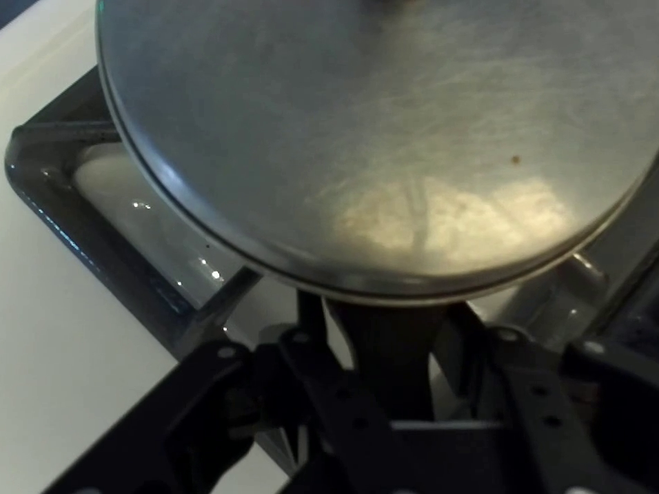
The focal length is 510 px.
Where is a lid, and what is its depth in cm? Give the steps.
Pixel: (400, 143)
Opposite edges: (133, 151), (655, 151)
Span in the image = 655 - 133 = 522 px
Real span ≈ 12.3 cm
Depth = focal length * real span / span in the image = 510 * 12.3 / 522 = 12.0 cm
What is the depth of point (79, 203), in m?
0.215
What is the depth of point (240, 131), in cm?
11.4
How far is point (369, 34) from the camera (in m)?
0.116
